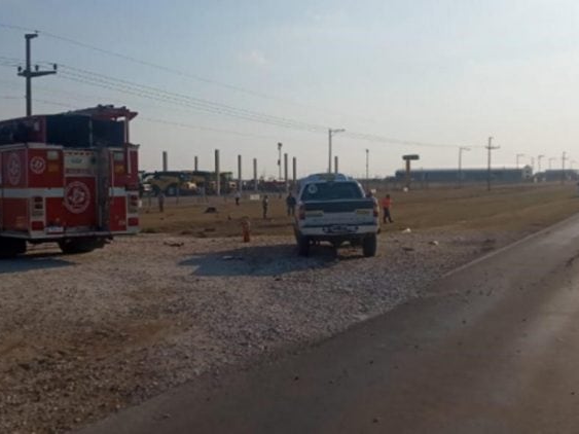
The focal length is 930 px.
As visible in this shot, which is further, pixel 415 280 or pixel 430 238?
pixel 430 238

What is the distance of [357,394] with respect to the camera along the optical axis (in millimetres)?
8233

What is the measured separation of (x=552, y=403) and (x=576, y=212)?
4316 cm

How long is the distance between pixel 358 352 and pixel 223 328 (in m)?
2.33

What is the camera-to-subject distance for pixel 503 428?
7.05m

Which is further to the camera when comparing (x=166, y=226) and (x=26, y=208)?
(x=166, y=226)

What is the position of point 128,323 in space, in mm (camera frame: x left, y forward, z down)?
(2140, 12455, 1412)

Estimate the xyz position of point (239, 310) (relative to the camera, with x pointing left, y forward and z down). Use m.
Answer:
(0.73, 13.56, 1.35)

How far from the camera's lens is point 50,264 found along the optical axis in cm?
2005

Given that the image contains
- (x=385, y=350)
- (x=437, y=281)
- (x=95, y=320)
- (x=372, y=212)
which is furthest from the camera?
(x=372, y=212)

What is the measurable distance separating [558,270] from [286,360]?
9962 mm

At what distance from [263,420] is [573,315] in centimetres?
653

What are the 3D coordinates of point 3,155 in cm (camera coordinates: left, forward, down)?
(623, 2057, -133)

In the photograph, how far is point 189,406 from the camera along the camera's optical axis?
797 centimetres

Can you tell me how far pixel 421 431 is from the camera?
7.01m

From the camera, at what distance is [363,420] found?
7370 millimetres

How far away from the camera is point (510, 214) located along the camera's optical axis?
49007 millimetres

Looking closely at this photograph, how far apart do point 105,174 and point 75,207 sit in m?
0.99

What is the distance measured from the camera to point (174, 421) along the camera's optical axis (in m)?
7.50

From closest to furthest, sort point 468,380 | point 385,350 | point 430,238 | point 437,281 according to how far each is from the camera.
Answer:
point 468,380, point 385,350, point 437,281, point 430,238

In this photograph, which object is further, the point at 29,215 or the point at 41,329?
the point at 29,215

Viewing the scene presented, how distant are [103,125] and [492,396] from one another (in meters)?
14.9

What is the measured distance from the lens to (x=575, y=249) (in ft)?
77.8
